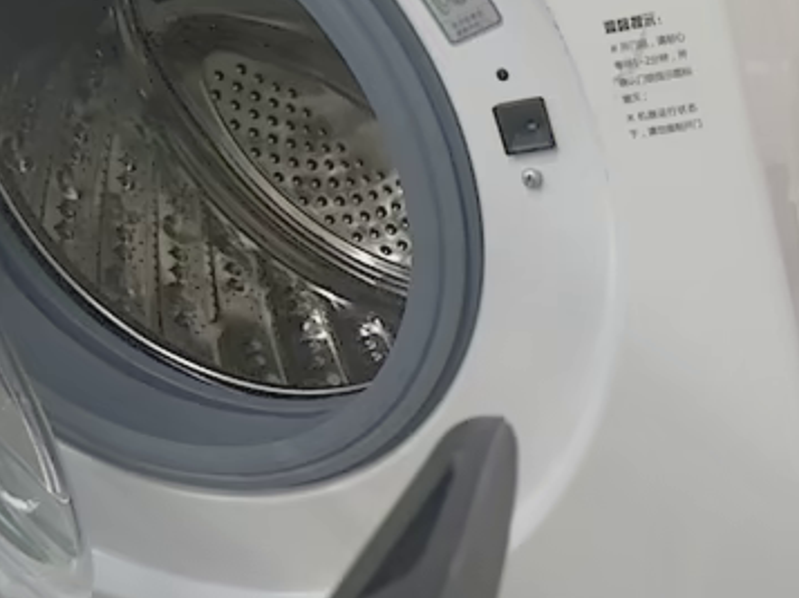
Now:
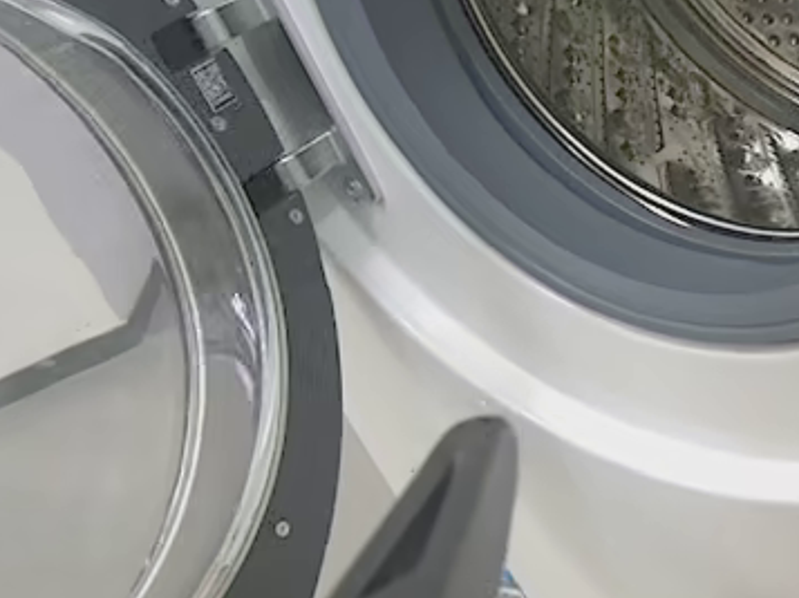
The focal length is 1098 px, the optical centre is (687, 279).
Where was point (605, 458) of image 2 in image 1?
out of view
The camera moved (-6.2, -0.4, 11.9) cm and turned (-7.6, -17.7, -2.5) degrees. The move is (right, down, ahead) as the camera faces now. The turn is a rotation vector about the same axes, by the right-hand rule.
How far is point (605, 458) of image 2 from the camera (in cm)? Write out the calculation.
Same point in image 1: out of view, so can't triangulate
Depth by eye ≈ 55.0 cm
